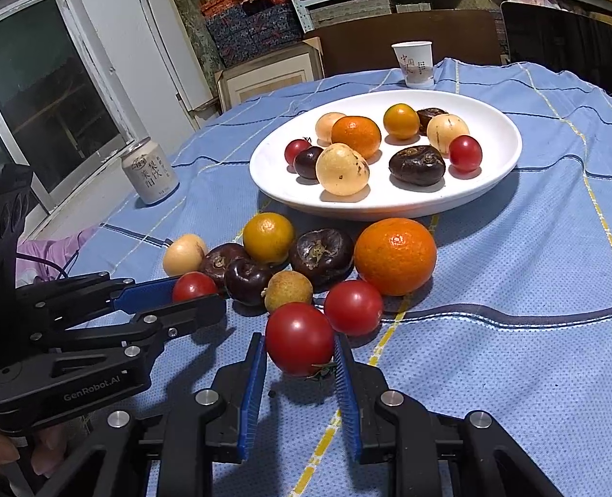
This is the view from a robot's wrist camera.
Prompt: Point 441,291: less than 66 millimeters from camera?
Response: no

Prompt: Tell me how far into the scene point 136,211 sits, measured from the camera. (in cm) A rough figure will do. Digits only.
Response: 41

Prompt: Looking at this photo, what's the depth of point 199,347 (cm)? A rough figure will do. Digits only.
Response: 18

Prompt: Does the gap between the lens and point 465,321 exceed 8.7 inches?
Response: no

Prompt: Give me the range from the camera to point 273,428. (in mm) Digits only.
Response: 124

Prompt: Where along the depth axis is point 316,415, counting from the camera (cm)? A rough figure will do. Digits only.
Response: 12

